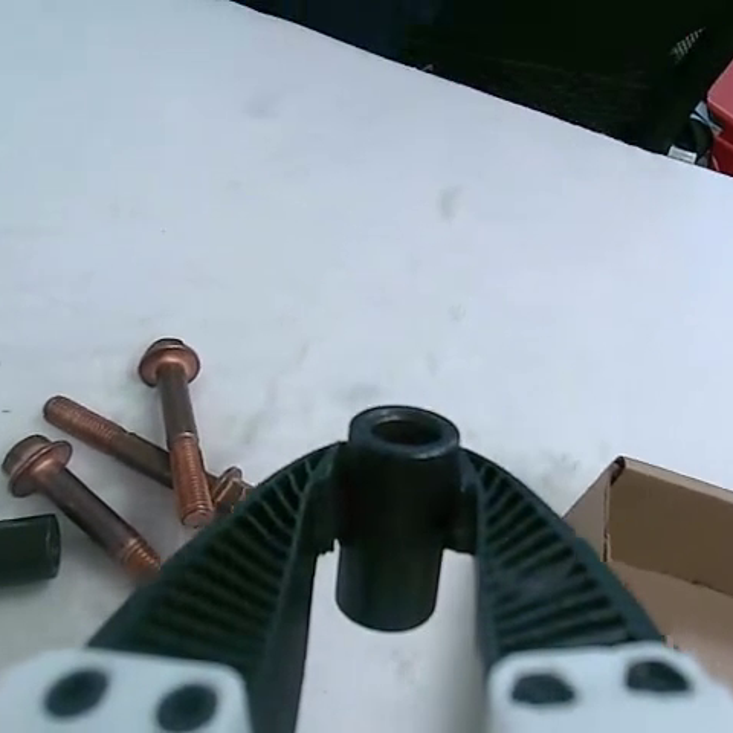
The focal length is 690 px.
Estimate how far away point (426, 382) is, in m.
0.293
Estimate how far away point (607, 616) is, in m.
0.088
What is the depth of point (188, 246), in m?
0.309
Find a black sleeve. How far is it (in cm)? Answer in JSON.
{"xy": [402, 512], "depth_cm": 12.0}
